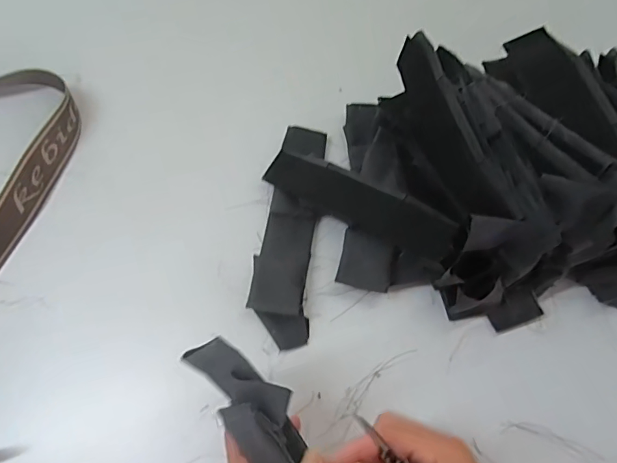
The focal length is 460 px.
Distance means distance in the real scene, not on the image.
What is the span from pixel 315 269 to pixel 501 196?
17.0cm

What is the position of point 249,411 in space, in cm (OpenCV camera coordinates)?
(-3.7, 11.2, 28.4)

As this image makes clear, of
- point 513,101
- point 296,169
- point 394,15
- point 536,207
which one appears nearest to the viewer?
point 536,207

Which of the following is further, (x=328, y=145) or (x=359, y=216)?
(x=328, y=145)

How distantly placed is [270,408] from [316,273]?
15.9 cm

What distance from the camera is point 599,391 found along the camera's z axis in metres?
0.39

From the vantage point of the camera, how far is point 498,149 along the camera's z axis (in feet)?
1.20

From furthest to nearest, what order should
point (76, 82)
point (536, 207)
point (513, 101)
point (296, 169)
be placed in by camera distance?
point (76, 82) > point (296, 169) > point (513, 101) > point (536, 207)

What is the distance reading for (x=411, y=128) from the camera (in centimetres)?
42.1

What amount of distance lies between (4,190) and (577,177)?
50.3 cm

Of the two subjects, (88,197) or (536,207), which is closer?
(536,207)

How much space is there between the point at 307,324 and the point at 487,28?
76.7 cm

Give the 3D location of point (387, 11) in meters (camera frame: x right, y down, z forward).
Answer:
(0.177, -0.496, 1.037)

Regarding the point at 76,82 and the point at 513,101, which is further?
the point at 76,82

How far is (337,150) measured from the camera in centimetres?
48.1

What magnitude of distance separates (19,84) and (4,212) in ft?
0.50

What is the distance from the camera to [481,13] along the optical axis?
891 millimetres

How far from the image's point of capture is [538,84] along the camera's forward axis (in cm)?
40.9

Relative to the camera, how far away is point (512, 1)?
0.84 m

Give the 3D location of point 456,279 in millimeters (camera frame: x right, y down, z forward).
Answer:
(115, 38, 362)

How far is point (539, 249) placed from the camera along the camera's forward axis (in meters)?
0.34

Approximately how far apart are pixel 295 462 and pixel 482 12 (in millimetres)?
893

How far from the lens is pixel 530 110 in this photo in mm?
381
